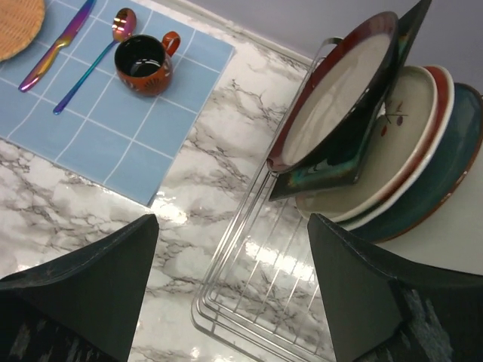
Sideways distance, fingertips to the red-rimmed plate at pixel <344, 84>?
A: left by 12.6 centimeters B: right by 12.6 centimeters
B
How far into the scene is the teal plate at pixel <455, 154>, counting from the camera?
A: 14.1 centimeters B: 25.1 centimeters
B
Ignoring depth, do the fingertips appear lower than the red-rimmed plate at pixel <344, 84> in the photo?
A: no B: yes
B
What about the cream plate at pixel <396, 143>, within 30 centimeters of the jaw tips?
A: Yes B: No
A
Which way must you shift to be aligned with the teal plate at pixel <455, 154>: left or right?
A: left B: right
B
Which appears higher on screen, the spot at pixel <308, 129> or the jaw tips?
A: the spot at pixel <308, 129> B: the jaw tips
A
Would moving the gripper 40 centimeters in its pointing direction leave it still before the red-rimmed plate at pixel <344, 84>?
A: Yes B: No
B
